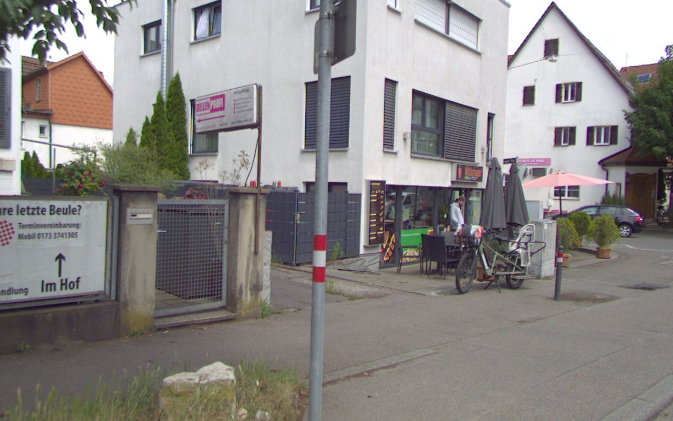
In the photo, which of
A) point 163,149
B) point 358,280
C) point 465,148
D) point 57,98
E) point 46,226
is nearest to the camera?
point 46,226

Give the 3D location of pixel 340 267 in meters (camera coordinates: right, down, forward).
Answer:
(0.06, 1.18, 11.84)

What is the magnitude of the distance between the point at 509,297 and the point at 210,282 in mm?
5001

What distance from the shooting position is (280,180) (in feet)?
45.5

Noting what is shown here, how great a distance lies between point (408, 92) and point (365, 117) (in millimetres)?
2088

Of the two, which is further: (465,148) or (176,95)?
(465,148)

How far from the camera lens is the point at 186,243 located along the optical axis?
6.90 m

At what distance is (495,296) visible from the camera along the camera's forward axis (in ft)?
30.0

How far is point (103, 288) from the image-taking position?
518cm

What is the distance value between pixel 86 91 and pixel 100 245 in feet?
88.3

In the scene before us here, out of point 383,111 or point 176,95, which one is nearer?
point 383,111

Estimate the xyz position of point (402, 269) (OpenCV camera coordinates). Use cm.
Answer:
(149, 133, 1316)

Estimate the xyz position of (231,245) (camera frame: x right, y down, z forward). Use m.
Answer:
(-1.28, 0.41, 6.45)

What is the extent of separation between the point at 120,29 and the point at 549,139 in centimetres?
3585

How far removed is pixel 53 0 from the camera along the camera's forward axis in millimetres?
1683

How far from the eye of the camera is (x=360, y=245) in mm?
12790

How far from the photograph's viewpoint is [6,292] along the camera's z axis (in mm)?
4503

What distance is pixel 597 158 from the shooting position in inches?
1327

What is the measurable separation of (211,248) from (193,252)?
26.0 inches

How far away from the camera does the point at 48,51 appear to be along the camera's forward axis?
1.79m

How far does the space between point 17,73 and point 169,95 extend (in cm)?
707

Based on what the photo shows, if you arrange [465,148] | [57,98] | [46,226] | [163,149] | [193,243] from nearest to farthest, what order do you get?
[46,226] → [193,243] → [163,149] → [465,148] → [57,98]

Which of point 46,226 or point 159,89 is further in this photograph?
point 159,89
